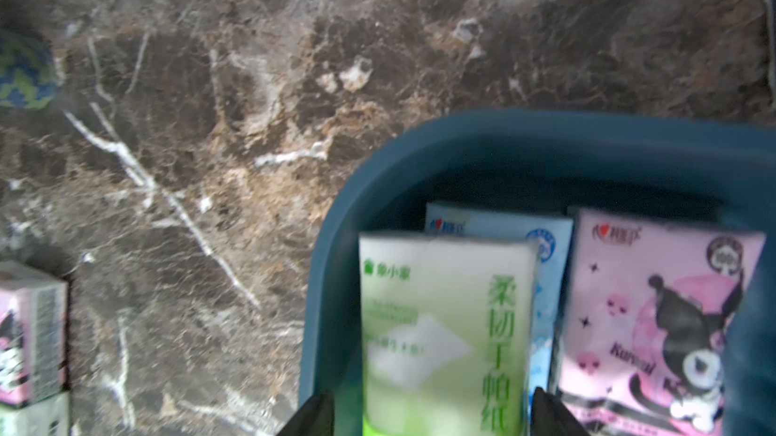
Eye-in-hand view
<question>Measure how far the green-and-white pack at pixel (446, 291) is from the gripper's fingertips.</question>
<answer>3.5cm</answer>
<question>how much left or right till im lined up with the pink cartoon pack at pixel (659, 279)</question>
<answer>6.8cm right</answer>
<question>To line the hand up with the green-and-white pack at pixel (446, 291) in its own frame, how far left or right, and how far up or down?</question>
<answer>0.4cm right, 3.4cm up</answer>
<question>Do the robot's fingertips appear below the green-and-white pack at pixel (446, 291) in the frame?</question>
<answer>yes</answer>
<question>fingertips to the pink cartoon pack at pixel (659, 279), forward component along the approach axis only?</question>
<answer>1.5cm</answer>
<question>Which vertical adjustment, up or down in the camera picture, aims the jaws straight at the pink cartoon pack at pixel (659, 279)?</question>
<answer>up</answer>
